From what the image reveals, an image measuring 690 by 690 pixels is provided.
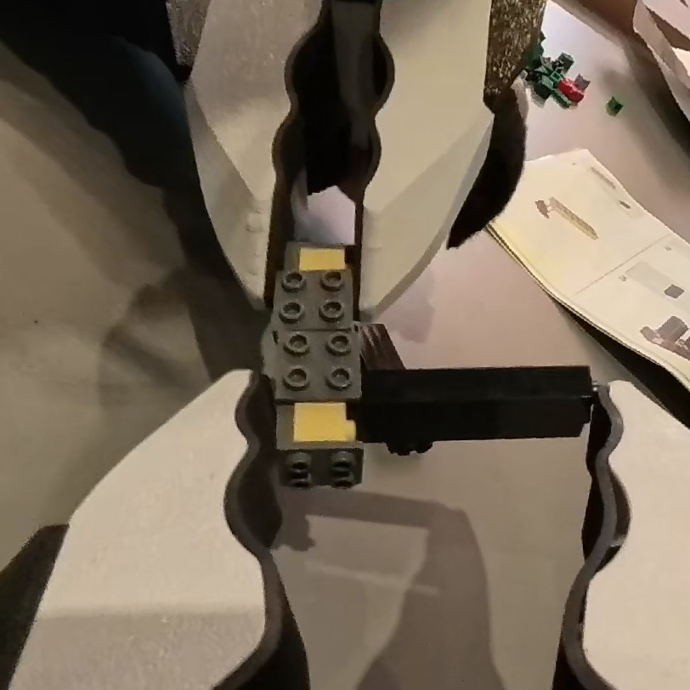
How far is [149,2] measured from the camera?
275 mm

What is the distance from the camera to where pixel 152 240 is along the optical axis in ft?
0.783

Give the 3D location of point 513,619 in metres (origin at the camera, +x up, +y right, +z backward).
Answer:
(-0.086, 0.053, -0.198)

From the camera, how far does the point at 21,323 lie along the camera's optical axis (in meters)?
0.197

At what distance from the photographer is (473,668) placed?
18.1cm

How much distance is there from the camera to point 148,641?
0.073 m

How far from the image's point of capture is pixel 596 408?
0.115m

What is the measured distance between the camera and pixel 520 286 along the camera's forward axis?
32.6 cm

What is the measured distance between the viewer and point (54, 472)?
0.173 m

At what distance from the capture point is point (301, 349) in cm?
13.8
